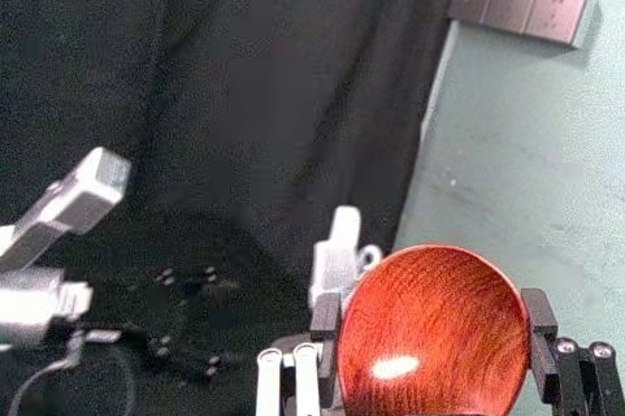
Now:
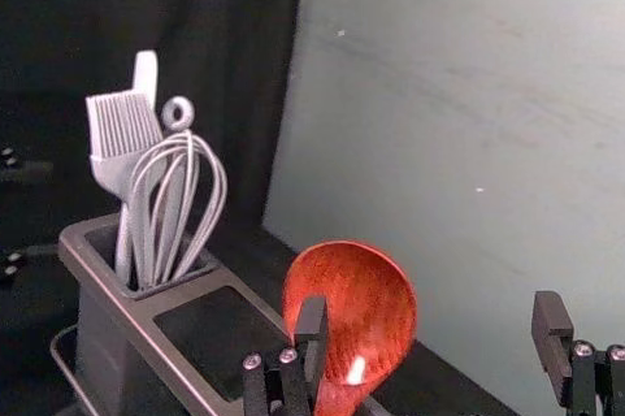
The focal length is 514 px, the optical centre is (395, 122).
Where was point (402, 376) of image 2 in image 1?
out of view
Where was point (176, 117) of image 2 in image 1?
[367, 261]
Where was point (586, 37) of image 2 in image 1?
out of view
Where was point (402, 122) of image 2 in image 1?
[506, 271]
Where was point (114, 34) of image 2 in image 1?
[265, 170]
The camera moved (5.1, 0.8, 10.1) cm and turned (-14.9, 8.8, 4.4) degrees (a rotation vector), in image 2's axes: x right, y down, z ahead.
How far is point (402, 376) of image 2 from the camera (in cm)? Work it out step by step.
Match in image 1: out of view, so can't triangulate
Depth: about 45.8 cm
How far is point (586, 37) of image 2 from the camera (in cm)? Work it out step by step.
Match in image 1: out of view, so can't triangulate
Depth: about 65.9 cm
